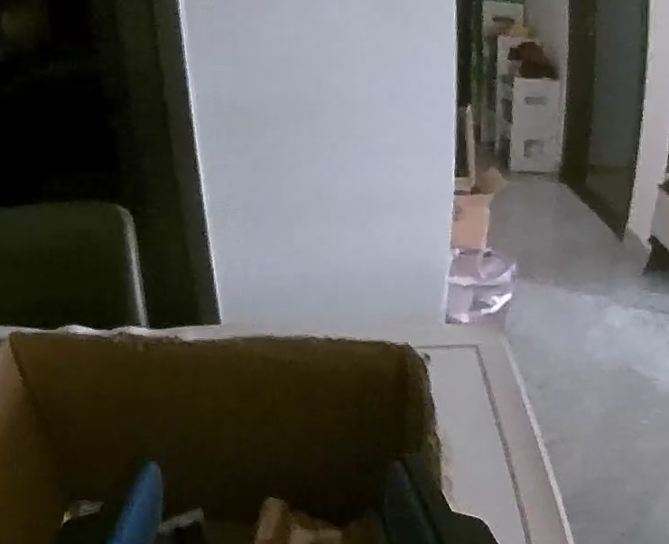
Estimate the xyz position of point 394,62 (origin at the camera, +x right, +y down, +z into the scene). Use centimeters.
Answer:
(13.8, -46.2, 117.1)

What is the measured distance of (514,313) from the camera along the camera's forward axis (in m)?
1.946

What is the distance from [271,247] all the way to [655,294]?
5.383 feet

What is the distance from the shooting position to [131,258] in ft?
1.973

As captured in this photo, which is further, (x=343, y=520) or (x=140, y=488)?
(x=343, y=520)

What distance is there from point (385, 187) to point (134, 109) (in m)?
0.681

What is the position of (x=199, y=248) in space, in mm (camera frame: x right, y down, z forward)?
(-338, -62, 1379)

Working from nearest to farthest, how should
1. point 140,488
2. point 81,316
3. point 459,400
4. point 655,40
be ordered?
point 140,488, point 459,400, point 81,316, point 655,40

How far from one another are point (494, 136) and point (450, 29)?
2.502 metres

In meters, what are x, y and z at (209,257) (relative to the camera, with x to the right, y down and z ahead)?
(-0.315, -0.037, 1.394)

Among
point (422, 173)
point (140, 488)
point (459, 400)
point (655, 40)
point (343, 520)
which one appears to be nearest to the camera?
point (140, 488)

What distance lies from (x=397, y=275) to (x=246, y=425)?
1.154 metres

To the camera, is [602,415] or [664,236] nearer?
[602,415]

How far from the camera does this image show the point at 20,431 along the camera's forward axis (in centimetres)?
28.2

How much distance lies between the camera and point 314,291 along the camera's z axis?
1445mm

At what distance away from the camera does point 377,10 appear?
111.5 cm

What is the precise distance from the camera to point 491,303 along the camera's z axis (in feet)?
5.278

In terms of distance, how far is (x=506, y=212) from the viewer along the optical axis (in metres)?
2.789

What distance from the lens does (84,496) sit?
338 mm

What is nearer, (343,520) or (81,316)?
(343,520)

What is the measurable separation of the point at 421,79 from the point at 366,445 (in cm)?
105.3

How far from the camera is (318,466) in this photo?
0.305 metres

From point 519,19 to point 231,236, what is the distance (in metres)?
3.115
